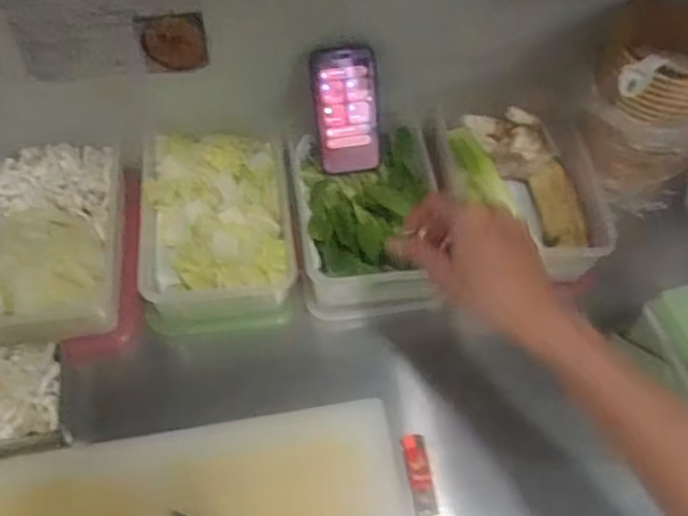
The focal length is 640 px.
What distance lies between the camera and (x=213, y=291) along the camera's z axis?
70.0 centimetres

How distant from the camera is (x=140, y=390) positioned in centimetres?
74.3

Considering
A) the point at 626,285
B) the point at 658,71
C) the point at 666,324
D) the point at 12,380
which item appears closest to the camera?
the point at 666,324

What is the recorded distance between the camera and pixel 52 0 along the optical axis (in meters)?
0.644

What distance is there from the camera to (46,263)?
66.9 centimetres

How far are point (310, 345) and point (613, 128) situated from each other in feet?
1.434

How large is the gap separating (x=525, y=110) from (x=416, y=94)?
13.9 centimetres

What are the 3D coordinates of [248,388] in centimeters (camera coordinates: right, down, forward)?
(-11.7, 15.9, 78.8)

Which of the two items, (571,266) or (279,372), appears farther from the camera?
(279,372)

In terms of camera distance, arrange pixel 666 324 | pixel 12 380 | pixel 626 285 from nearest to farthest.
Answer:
pixel 666 324 → pixel 12 380 → pixel 626 285

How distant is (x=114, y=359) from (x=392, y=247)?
1.221 feet

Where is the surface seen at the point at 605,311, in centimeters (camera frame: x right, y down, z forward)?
(35.4, 7.2, 87.3)

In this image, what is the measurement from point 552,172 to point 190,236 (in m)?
0.438

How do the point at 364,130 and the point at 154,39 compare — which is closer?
the point at 154,39

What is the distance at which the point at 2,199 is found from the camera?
75.4 centimetres

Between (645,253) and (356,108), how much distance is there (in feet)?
1.355

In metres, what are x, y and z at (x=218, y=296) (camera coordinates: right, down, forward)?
(-0.137, 0.042, 0.703)

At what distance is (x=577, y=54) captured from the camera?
76.5 centimetres

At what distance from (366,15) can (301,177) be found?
0.680 feet

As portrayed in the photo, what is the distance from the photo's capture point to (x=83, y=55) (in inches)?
27.40

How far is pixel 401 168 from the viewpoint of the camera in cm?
77.2

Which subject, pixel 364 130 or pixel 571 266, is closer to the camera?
pixel 571 266

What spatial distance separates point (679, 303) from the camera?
0.563 metres
